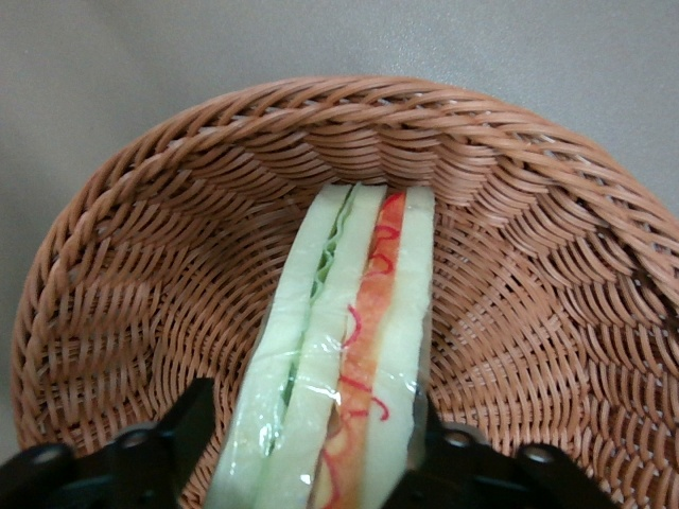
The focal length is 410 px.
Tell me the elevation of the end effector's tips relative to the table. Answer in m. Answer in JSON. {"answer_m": 0.049}
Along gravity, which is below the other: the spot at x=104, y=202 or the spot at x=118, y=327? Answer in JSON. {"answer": "spot at x=118, y=327"}
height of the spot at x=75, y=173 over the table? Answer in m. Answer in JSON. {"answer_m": 0.000}
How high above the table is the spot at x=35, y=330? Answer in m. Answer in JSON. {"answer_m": 0.053}
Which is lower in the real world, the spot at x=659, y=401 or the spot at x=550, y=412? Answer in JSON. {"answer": "spot at x=550, y=412"}
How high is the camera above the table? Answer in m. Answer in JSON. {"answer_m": 0.193}
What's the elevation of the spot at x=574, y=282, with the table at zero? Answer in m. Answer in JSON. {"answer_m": 0.026}
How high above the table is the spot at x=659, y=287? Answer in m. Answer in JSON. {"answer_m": 0.051}
